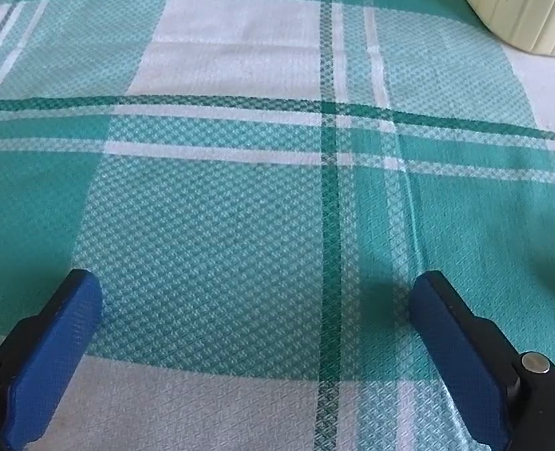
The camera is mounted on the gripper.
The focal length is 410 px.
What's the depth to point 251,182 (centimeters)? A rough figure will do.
It's roughly 13 centimeters from the lens.
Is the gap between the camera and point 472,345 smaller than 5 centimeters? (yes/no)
No.
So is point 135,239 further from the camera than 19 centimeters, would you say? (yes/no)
No.
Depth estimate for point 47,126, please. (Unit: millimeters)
About 141 millimeters.
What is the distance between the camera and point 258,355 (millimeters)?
Roughly 108 millimeters.
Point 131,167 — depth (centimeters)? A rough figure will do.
Somewhere near 13 centimeters.
